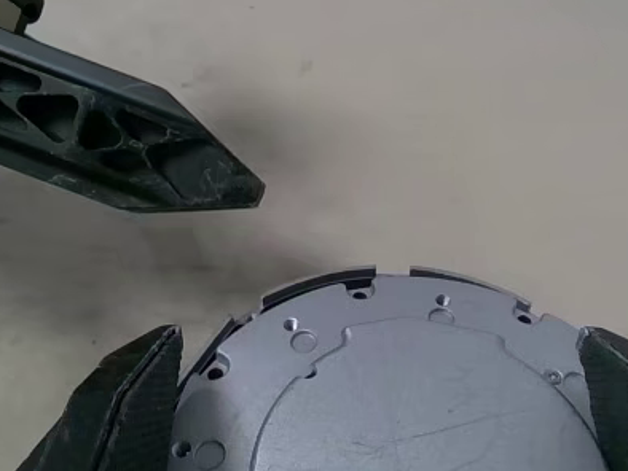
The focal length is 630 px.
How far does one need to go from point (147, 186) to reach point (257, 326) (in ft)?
0.123

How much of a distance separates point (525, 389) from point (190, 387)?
53mm

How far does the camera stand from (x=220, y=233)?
199 millimetres

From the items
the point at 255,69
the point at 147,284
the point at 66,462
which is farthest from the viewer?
the point at 255,69

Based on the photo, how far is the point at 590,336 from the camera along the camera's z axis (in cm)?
9.6

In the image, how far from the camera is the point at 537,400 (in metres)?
0.095

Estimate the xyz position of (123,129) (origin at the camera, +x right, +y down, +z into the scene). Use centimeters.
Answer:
(-3.5, -2.0, 11.7)

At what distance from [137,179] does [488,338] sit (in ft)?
0.235

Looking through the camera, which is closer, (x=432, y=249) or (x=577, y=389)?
(x=577, y=389)

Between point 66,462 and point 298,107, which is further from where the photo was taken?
point 298,107

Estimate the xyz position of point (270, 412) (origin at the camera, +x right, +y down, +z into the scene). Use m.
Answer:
(-0.007, 0.027, 0.093)

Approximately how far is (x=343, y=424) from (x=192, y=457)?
23 millimetres

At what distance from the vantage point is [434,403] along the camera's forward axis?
9.3cm

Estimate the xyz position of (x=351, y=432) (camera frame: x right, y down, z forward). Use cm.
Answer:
(0.5, 2.9, 9.0)

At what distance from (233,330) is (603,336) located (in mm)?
61

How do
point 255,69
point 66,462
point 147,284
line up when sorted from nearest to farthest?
1. point 66,462
2. point 147,284
3. point 255,69

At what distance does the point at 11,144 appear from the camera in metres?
0.122

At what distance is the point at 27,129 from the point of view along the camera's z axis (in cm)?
12.0

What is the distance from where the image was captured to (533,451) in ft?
0.289

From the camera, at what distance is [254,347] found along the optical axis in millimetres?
105

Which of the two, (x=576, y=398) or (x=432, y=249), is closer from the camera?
(x=576, y=398)

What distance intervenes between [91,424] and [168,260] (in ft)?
0.394

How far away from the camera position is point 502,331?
0.107 m
